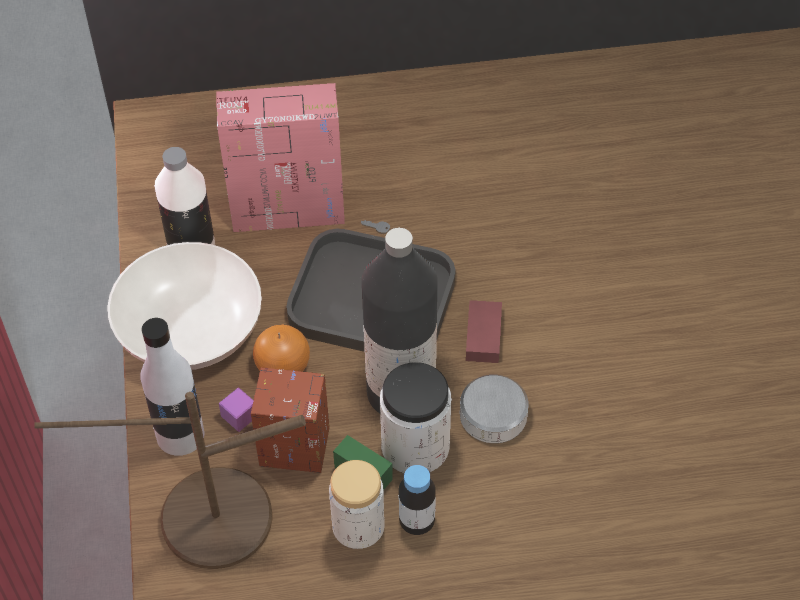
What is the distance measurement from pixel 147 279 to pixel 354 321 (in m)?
0.282

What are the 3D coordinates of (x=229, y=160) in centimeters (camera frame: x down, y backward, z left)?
(-18.2, -196.5, 22.2)

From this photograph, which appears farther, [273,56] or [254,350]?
[273,56]

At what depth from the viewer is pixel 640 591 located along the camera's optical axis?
5.772 feet

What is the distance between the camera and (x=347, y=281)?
79.85 inches

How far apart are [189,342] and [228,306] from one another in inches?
2.89

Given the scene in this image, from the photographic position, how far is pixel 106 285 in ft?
10.318

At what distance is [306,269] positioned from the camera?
2024 mm

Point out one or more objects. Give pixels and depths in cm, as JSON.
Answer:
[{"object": "block", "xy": [483, 331], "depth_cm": 195.4}, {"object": "can", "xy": [493, 408], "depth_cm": 186.9}]

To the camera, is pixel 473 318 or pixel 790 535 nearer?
pixel 790 535

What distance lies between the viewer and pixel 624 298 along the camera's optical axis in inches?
79.18

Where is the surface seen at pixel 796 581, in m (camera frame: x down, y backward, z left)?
(0.329, -1.765, -0.464)

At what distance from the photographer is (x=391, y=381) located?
1776 mm

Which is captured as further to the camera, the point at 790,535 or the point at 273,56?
the point at 273,56

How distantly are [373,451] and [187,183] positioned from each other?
1.407 ft

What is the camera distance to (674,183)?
213.0cm

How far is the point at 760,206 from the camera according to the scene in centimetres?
210.4

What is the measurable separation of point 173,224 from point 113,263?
1.226 m
